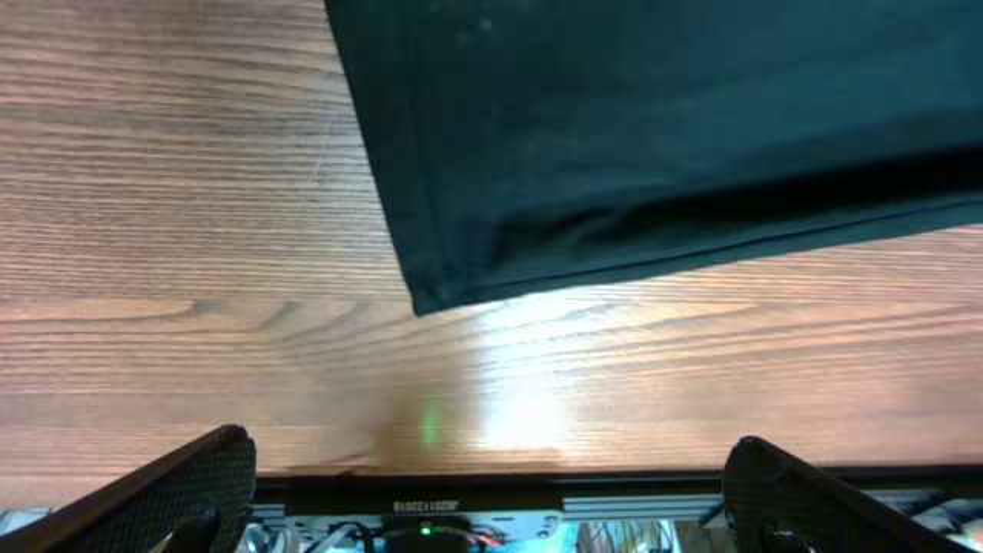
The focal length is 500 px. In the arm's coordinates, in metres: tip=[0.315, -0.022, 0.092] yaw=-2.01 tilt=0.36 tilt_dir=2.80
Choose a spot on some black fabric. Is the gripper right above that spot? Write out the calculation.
Black fabric: at (619, 139)
Where the gripper would land: (481, 160)
Offset right in the picture ≈ 0.044 m
Offset up in the picture ≈ 0.007 m
Picture right, in the arm's axes = (cos(yaw), sin(yaw)) = (cos(-2.01), sin(-2.01)) = (-0.425, -0.905)
Picture up, in the arm's axes = (-sin(yaw), cos(yaw)) = (0.905, -0.425)
Move = offset right · picture right + offset up · picture up = 0.044 · (-0.425, -0.905) + 0.007 · (0.905, -0.425) = (-0.012, -0.043) m
Goal = tip + move = (0.315, -0.022) + (-0.012, -0.043) = (0.303, -0.065) m
Length of the move = √((-0.012)² + (-0.043)²) = 0.045 m
Lined up (within 0.02 m)? 0.045 ≥ 0.02, so no
